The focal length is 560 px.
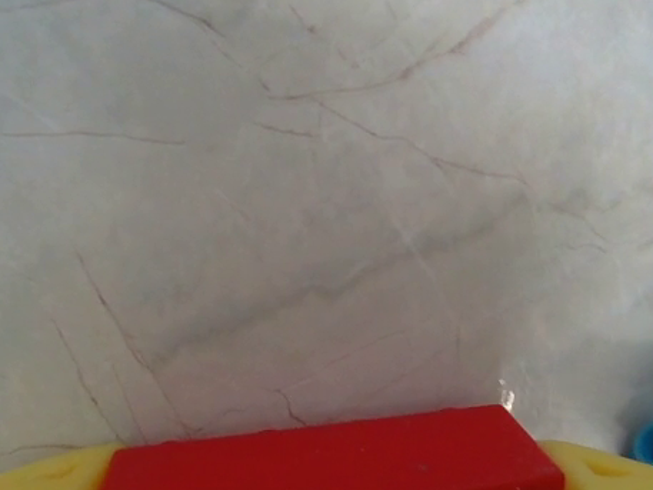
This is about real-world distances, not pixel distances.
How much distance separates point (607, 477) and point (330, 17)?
74mm

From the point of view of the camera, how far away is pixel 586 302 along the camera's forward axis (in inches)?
3.85

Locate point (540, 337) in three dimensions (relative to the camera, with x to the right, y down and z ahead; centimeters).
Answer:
(3.8, 1.6, 9.8)

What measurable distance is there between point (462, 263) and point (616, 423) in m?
0.047

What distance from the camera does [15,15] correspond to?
0.072m

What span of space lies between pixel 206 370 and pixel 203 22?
52 millimetres

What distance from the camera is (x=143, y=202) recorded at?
8.1 centimetres

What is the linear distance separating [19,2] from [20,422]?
0.061 meters

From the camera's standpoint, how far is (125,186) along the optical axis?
0.080 m

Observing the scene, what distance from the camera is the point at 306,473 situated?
0.077m

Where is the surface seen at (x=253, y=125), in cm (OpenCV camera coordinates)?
(-1.0, -1.7, 8.1)

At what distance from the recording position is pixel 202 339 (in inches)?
3.44

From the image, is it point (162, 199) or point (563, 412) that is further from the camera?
point (563, 412)

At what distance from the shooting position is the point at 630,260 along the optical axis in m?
0.097

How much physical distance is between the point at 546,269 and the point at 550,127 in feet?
0.077

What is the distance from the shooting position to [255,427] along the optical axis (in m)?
0.093

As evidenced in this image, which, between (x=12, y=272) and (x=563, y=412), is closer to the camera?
(x=12, y=272)

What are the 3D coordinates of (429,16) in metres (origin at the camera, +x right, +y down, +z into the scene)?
(0.015, -0.033, 0.081)

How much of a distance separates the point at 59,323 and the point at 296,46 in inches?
2.10

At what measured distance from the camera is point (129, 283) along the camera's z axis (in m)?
0.083
